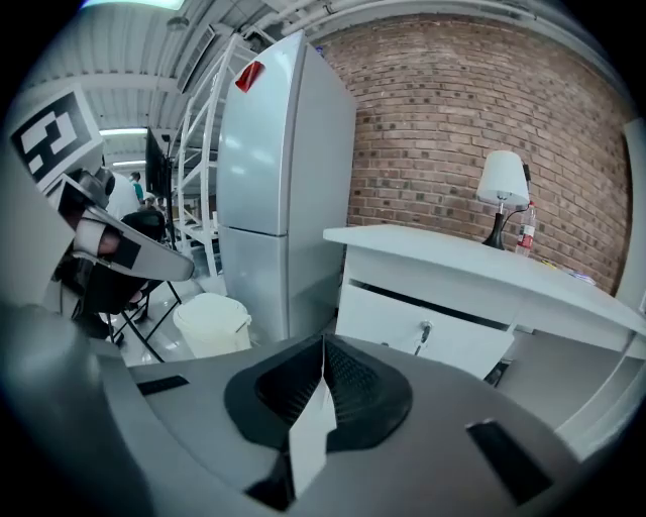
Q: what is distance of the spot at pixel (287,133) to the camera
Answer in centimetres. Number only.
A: 37.1
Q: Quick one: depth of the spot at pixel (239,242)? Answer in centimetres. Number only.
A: 59.2
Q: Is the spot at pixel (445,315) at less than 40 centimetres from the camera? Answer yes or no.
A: Yes
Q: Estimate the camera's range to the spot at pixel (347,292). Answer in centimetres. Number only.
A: 25.8
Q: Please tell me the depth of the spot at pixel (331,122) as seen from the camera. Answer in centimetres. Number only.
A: 52.9
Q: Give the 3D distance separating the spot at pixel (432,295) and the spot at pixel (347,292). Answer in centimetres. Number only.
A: 13.5
